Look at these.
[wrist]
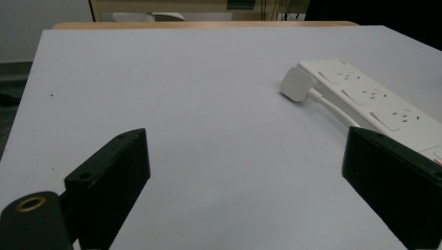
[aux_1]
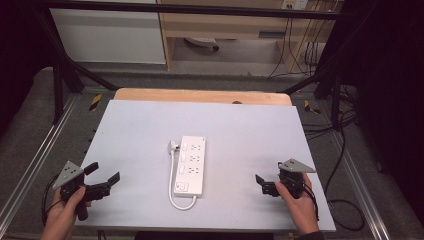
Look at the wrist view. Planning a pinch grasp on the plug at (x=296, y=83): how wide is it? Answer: about 3.3cm
